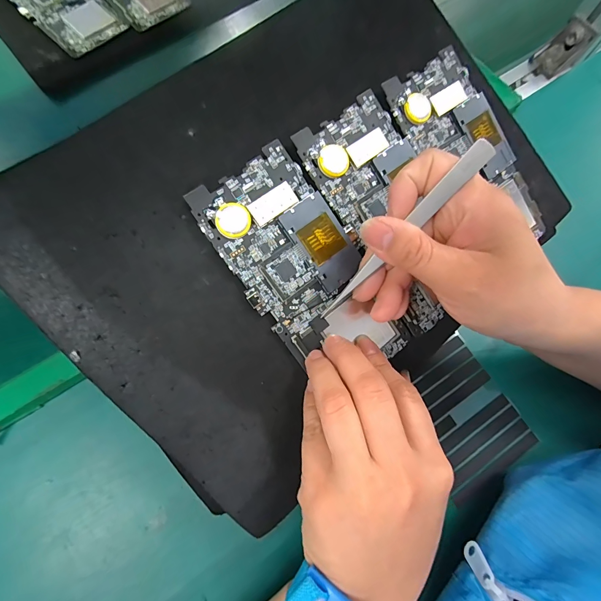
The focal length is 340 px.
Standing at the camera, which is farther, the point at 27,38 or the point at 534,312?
the point at 27,38

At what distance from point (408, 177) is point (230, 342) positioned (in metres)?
0.14

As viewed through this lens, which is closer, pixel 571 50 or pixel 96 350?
pixel 96 350

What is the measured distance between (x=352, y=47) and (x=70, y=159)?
194 mm

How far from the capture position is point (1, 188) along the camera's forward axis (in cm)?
17.7

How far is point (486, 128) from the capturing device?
246 millimetres

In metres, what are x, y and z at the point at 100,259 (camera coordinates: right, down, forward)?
(-0.111, -0.023, 0.186)

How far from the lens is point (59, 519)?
2.087 ft

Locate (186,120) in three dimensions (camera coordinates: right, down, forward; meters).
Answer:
(-0.069, -0.109, 0.202)

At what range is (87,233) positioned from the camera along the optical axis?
185 millimetres

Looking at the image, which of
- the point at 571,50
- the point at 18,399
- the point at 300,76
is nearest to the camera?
the point at 300,76

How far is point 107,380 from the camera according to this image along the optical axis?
18.7 centimetres

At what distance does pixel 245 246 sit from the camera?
0.661 ft

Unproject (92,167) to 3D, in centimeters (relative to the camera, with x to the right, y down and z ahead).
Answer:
(-11.6, -7.4, 18.8)

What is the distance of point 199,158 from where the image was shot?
0.20 m

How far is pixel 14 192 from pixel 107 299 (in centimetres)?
7.2

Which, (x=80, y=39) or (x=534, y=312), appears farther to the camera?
(x=80, y=39)

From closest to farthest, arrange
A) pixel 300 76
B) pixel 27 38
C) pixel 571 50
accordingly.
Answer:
pixel 300 76, pixel 27 38, pixel 571 50

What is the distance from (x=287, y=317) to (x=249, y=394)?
0.174ft

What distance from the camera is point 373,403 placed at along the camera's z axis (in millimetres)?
161

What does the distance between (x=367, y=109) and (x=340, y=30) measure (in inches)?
2.34

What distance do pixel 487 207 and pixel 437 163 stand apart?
0.03 m

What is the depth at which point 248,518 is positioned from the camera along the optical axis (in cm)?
20.8
